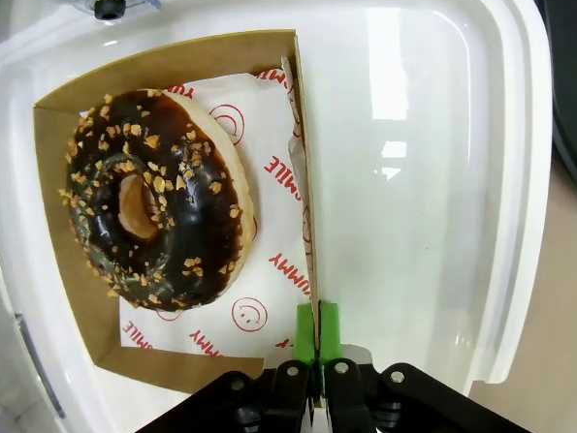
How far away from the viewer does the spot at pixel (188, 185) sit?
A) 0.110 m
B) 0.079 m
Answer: A) 0.110 m
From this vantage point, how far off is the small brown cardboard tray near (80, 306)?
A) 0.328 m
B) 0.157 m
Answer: B) 0.157 m
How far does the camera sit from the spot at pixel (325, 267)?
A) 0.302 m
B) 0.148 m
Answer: B) 0.148 m
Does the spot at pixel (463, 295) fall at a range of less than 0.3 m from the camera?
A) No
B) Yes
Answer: B) Yes
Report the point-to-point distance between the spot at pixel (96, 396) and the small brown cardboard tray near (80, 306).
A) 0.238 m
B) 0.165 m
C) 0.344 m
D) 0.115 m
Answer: D) 0.115 m
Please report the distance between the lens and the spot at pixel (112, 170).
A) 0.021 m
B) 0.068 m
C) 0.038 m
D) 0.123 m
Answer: D) 0.123 m
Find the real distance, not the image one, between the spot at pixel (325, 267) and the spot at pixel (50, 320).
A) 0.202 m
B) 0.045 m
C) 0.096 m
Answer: A) 0.202 m
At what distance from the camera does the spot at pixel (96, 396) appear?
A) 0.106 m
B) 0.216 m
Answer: B) 0.216 m
